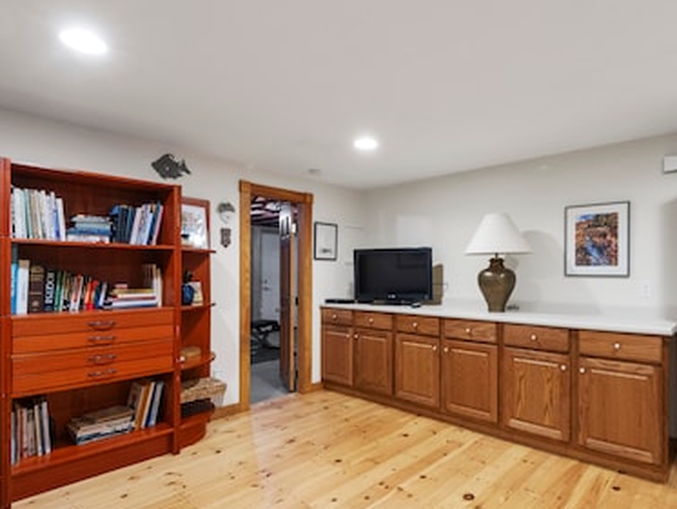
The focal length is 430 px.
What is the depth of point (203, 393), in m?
3.115
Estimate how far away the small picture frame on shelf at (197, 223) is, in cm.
341.3
